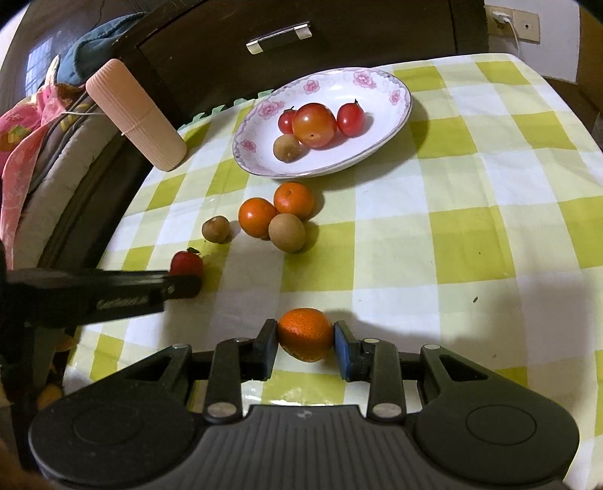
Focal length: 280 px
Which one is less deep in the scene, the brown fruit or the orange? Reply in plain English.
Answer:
The orange.
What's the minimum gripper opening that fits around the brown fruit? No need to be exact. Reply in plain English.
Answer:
Probably around 27 millimetres.
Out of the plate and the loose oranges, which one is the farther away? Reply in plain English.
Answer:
The plate lies farther out.
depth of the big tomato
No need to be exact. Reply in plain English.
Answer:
That's 225 millimetres.
